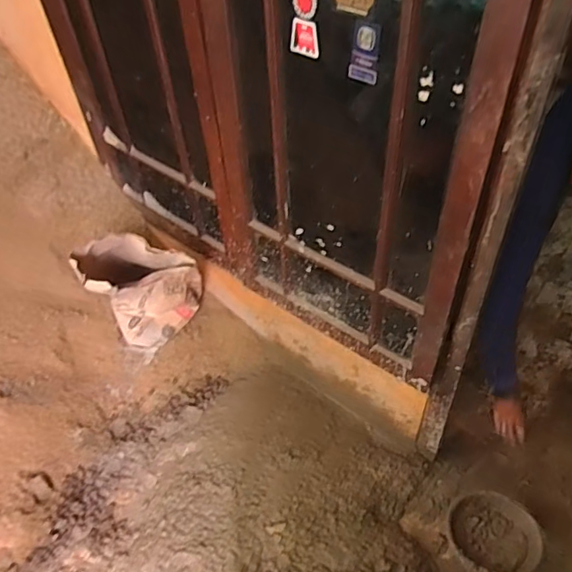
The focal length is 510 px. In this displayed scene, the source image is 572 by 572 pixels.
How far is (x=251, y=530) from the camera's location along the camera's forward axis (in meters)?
1.426

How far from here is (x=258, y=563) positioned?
136.2 centimetres

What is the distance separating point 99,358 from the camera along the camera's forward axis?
1778mm

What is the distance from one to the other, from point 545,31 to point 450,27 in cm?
15.6

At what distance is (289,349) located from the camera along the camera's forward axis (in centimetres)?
176.0

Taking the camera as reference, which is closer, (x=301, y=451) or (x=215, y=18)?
(x=215, y=18)

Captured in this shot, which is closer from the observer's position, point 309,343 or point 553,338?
point 309,343

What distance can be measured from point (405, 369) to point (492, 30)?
2.726 ft

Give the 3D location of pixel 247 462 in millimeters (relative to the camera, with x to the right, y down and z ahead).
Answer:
(-121, 563, 1582)

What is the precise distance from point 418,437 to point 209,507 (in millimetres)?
669

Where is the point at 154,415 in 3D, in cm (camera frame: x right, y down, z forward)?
(-44.2, 44.1, 171.1)

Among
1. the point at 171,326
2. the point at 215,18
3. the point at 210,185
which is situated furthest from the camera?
the point at 171,326

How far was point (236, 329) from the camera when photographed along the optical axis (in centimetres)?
190.5

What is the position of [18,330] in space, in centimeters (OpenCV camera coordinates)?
(-87.2, 14.8, 170.0)

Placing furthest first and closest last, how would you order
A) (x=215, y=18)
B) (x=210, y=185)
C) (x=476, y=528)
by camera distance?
(x=210, y=185) > (x=476, y=528) > (x=215, y=18)

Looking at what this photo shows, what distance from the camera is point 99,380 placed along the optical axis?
68.90 inches

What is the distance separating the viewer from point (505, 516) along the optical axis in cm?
132.2

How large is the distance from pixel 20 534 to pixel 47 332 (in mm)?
625

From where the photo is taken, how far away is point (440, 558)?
1368 millimetres

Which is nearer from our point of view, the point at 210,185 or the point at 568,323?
the point at 210,185

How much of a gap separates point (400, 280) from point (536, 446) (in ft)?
2.907

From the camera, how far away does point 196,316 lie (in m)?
1.896

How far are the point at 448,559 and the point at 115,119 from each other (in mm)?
1694
